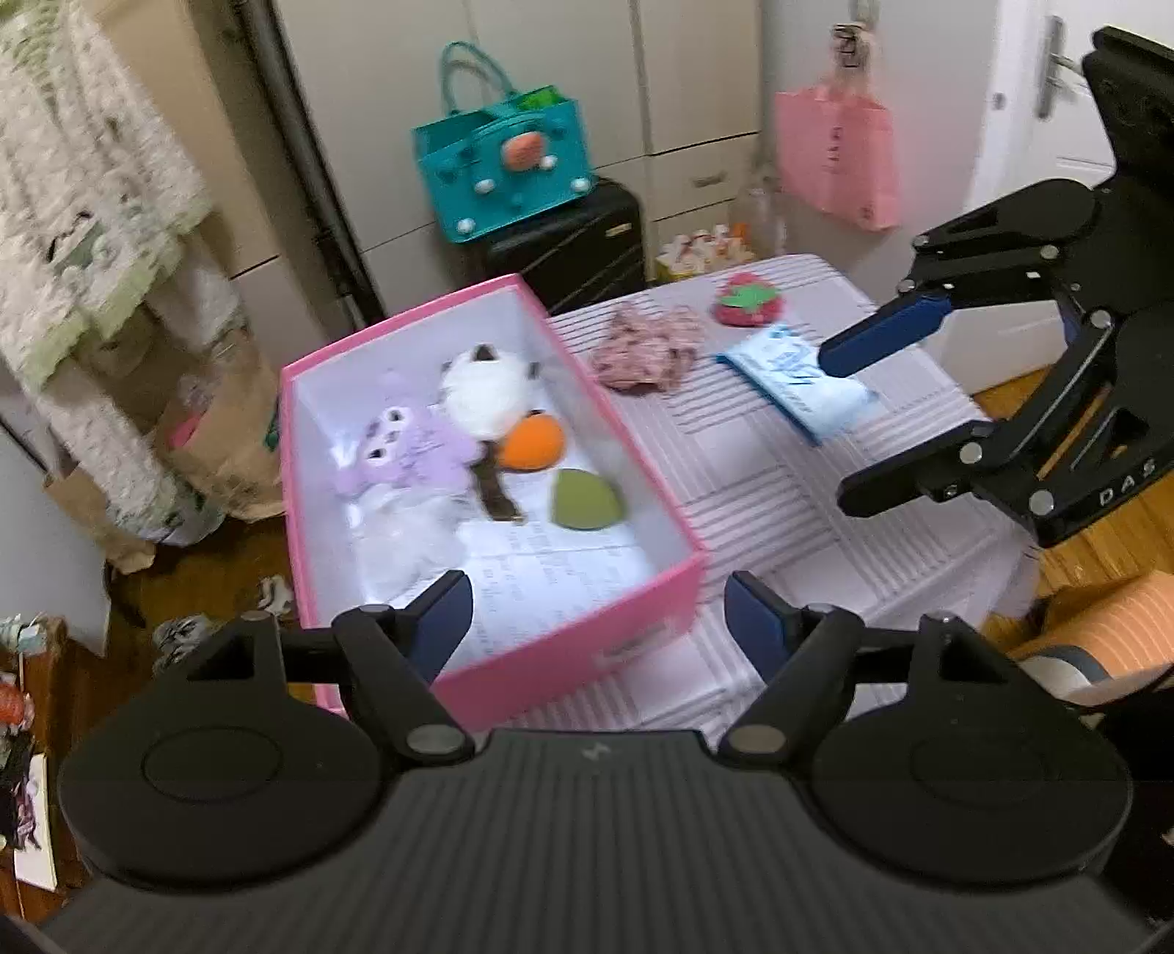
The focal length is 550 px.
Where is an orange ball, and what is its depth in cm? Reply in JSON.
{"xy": [533, 445], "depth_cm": 41.0}
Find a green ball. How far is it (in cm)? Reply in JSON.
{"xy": [584, 500], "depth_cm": 37.8}
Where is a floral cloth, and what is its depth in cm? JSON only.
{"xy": [646, 353], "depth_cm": 44.2}
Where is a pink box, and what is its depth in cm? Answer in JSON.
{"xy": [665, 584], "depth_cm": 24.9}
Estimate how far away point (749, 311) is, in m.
0.493
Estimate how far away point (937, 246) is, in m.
0.172
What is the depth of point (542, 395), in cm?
45.7
